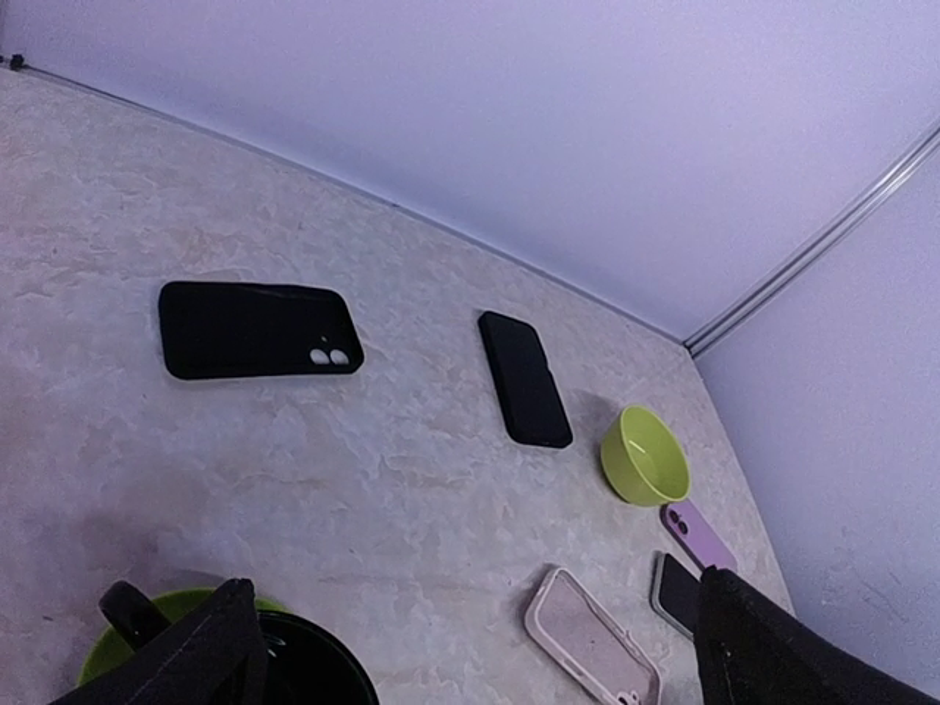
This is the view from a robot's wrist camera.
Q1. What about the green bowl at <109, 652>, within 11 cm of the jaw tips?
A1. No.

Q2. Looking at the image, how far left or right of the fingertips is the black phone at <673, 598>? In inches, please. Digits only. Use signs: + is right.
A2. +7.7

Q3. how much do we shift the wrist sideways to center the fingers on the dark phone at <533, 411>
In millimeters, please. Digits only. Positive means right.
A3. +59

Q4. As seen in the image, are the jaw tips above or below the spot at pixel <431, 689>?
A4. Above.

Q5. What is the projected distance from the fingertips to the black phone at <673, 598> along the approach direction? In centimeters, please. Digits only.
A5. 22.9

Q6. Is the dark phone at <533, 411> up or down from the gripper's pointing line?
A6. down

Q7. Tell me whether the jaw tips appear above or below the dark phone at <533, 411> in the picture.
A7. Below.

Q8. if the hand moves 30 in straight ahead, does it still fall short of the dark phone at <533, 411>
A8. No.

